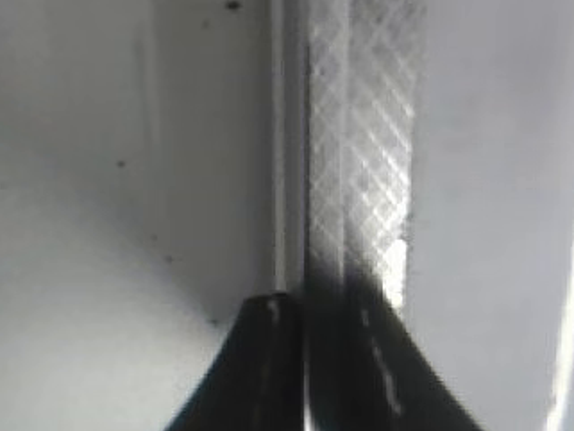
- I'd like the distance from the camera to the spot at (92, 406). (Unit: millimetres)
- ~136 mm.
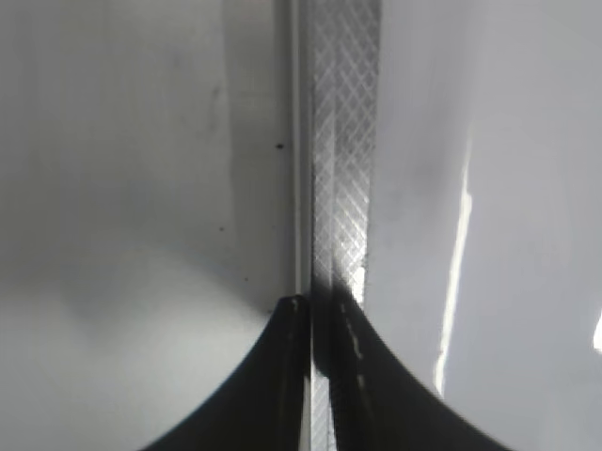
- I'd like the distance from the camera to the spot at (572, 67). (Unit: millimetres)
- ~119 mm.
